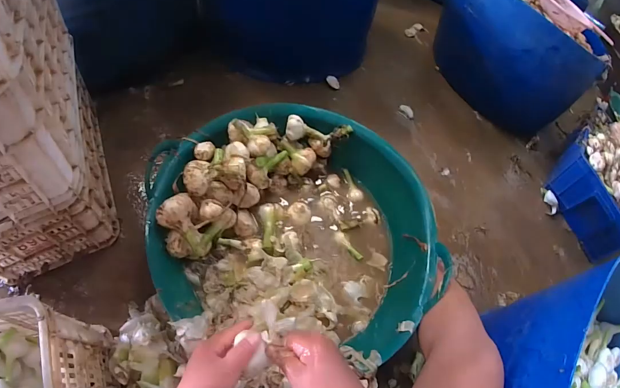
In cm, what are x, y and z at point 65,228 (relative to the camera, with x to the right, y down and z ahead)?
(-47.9, 5.3, 56.9)

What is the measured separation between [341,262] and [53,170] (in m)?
0.565

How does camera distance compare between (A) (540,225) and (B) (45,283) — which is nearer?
(B) (45,283)

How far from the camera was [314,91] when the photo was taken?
3.542ft

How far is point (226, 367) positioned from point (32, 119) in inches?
14.93

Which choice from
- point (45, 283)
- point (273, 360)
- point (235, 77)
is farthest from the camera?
point (235, 77)

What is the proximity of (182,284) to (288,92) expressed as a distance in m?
0.692

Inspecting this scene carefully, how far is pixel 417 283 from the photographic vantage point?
65.3cm

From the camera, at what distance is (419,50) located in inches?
54.11

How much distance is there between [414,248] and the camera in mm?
695

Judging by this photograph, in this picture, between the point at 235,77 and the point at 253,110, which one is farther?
the point at 235,77

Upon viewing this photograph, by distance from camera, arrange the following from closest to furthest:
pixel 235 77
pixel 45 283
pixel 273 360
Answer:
pixel 273 360
pixel 45 283
pixel 235 77

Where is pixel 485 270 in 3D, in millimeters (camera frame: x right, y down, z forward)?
(502, 188, 884)

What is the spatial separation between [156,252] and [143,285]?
192mm

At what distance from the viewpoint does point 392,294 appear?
68.6 cm

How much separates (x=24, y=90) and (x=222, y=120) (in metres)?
0.433

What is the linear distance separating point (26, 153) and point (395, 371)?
800mm

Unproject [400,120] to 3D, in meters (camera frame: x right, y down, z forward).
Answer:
(0.300, -0.244, 1.107)

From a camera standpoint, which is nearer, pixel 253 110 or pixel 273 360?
pixel 273 360

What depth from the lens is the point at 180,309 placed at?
520mm

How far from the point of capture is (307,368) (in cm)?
32.6

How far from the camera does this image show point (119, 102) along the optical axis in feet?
3.076

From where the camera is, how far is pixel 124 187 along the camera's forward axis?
0.789m
